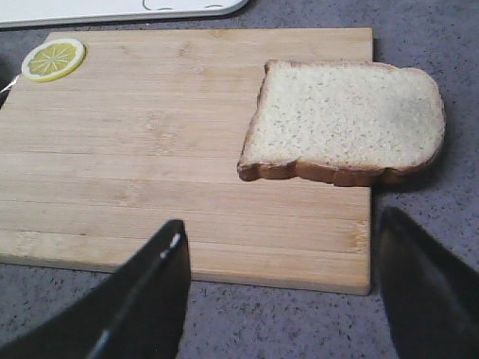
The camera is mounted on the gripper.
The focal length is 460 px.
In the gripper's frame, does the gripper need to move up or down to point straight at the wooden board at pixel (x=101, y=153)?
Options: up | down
down
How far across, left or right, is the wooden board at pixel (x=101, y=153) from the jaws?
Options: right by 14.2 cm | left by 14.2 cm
left by 14.2 cm
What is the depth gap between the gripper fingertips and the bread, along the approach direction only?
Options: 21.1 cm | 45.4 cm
21.1 cm
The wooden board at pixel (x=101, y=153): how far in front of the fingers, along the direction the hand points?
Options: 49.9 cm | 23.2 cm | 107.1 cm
23.2 cm
